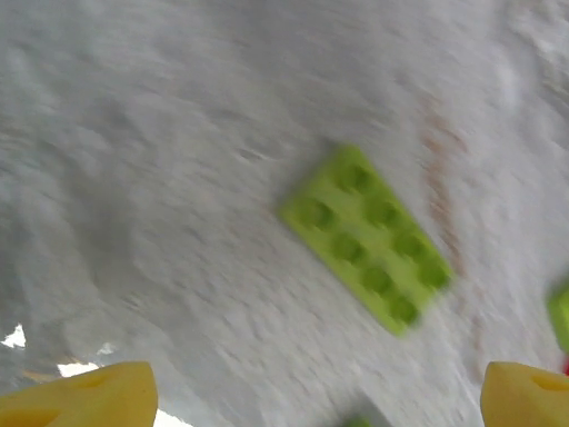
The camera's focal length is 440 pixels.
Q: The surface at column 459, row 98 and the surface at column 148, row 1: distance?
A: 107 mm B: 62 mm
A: A: 107 mm
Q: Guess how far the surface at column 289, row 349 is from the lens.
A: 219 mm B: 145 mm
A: B: 145 mm
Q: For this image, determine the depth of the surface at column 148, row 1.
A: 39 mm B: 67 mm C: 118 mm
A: C: 118 mm
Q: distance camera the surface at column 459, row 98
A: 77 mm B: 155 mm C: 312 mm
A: B: 155 mm
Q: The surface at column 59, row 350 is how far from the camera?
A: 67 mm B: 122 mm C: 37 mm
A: B: 122 mm
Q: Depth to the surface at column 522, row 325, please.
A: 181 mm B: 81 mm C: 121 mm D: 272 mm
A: A: 181 mm
